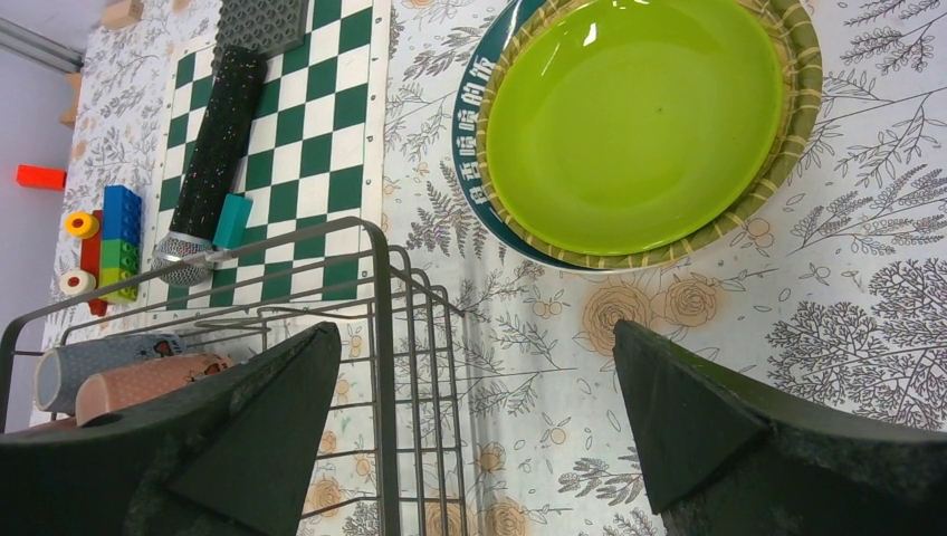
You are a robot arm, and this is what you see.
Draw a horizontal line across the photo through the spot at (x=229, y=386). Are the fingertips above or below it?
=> above
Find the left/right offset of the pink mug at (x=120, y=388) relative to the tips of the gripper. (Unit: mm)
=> left by 239
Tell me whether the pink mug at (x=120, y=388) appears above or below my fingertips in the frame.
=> below
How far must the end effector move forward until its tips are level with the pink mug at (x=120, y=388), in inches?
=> 2.5
